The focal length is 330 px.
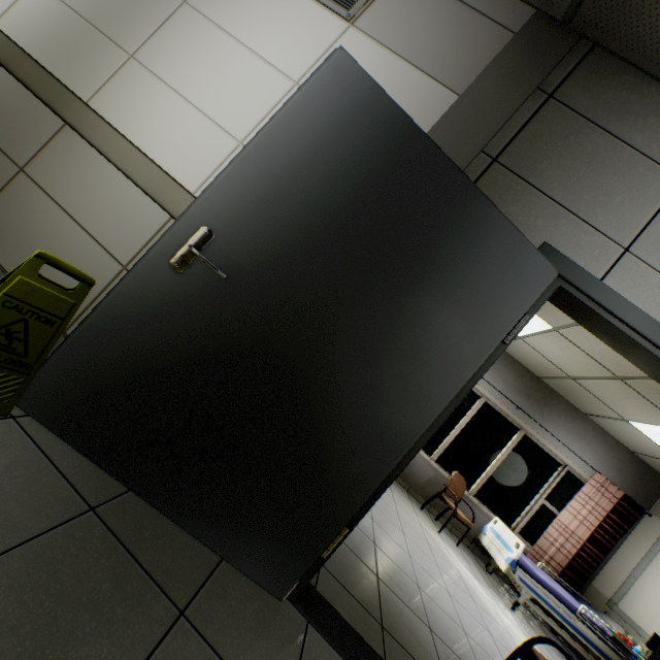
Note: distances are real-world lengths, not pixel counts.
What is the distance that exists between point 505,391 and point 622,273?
5275mm

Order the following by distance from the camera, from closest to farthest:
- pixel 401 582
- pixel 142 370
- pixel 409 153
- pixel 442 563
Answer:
pixel 142 370 < pixel 409 153 < pixel 401 582 < pixel 442 563

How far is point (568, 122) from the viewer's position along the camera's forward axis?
181 centimetres

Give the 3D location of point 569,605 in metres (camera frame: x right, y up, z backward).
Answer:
(3.26, -3.75, -4.48)

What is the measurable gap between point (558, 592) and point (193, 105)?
6860 millimetres

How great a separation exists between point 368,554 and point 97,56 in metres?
4.08

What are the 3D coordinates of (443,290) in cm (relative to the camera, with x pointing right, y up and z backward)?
(53, 18, -153)

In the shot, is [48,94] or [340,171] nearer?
[340,171]

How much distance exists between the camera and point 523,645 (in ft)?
7.07

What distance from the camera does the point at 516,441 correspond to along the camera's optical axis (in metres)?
6.35

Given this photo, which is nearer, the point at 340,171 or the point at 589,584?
the point at 340,171

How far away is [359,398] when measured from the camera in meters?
1.50

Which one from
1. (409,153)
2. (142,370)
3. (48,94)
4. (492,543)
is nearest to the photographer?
(142,370)

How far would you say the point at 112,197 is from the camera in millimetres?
1991

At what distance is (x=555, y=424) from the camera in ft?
20.4

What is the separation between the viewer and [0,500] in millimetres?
1036

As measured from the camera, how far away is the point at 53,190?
6.68ft

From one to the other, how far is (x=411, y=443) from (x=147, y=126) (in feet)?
7.85

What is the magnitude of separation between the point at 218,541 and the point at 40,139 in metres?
2.61

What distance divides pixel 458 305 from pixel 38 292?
5.64ft

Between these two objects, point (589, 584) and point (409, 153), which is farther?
point (589, 584)

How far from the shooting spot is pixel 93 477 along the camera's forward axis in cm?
136

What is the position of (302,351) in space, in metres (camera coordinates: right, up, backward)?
(-0.12, -0.09, -1.46)
